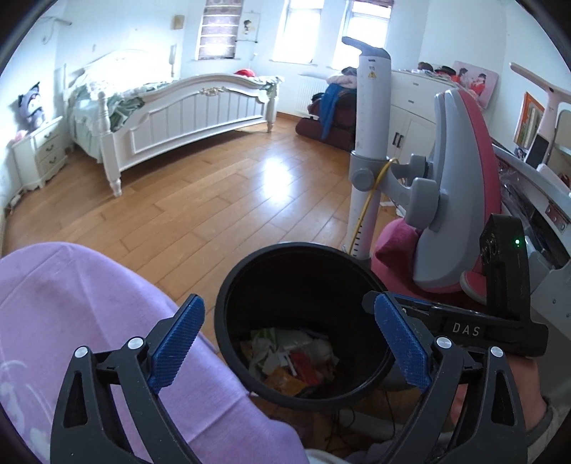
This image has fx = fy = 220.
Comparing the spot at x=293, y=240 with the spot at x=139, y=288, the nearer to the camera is the spot at x=139, y=288.
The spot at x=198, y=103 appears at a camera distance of 54.2 inches.
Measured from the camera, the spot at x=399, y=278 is 16.6 inches away.
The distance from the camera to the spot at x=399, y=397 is 20.7 inches.
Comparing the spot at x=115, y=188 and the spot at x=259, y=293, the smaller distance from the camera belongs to the spot at x=259, y=293.
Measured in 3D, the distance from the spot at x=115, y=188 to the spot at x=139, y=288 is 55.1 inches.
